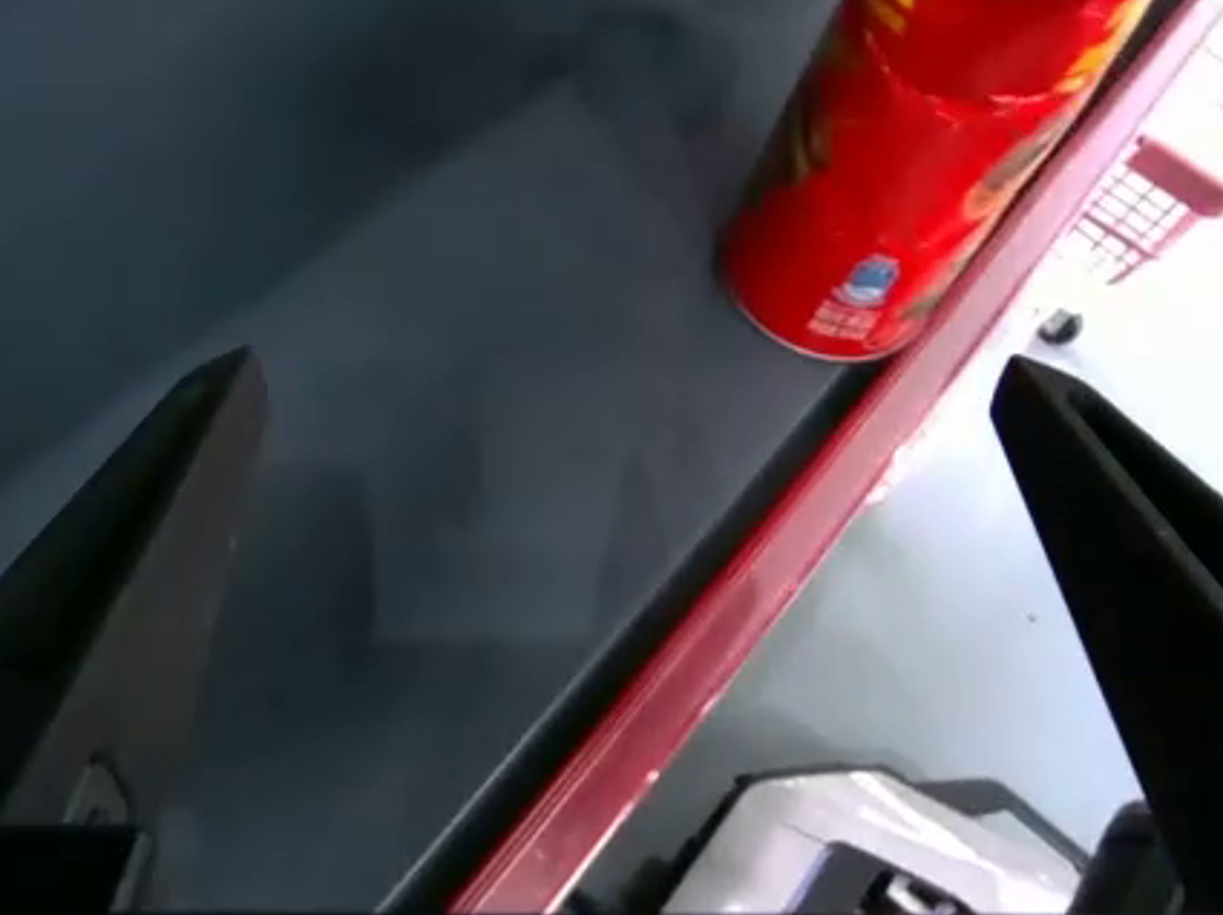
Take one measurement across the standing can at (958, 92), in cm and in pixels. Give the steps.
Physical size ≈ 5.5 cm
Edges: (838, 16), (1049, 151)
Apparent size = √((1049 − 838)² + (151 − 16)²) = 250 px
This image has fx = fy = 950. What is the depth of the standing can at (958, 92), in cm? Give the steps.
Distance = focal length × physical size / apparent size = 950 × 5.5 / 250 = 20.9 cm
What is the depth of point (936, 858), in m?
0.959
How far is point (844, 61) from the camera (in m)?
0.213
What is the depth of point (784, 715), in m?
1.126
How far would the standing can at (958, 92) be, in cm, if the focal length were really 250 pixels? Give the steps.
Distance = focal length × physical size / apparent size = 250 × 5.5 / 250 = 5.5 cm
